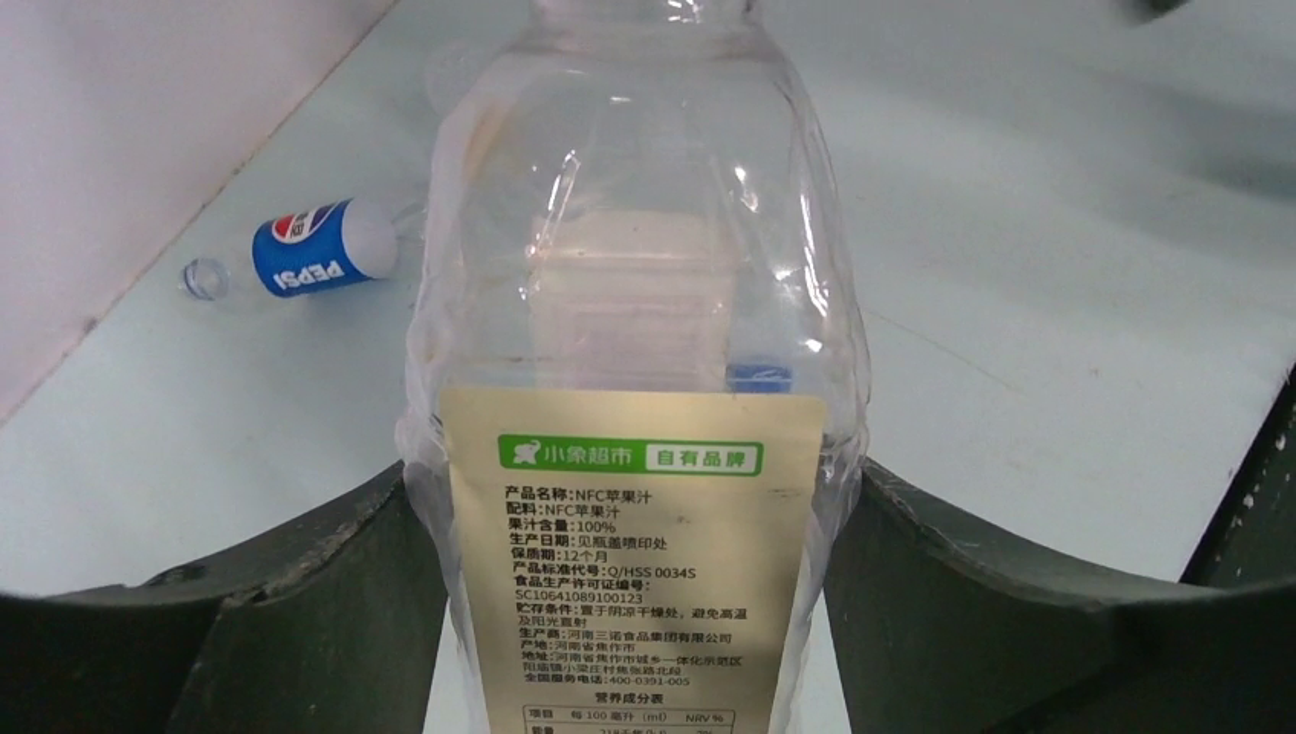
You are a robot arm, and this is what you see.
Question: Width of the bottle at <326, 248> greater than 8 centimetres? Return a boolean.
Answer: false

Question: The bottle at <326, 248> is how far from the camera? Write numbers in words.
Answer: forty-three centimetres

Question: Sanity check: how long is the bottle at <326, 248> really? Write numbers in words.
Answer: eighteen centimetres

